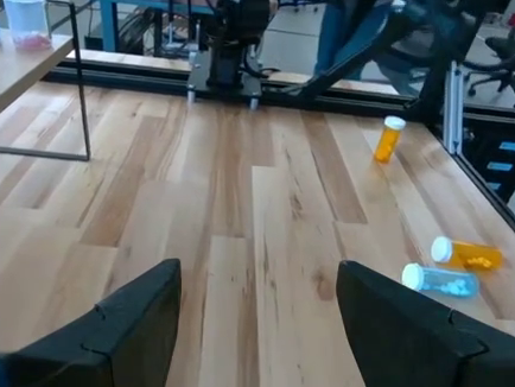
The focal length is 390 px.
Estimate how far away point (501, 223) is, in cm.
46.1
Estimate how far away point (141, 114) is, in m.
0.585
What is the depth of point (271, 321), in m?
0.319
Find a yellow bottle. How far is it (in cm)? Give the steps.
Position in the image: (393, 121)
Opposite edges: (377, 159), (397, 118)
Apparent span = sqrt((397 - 377)^2 + (159 - 118)^2) = 46 px
Actual span: about 6.2 cm
Depth = focal length * actual span / apparent span = 390 * 6.2 / 46 = 52.6 cm
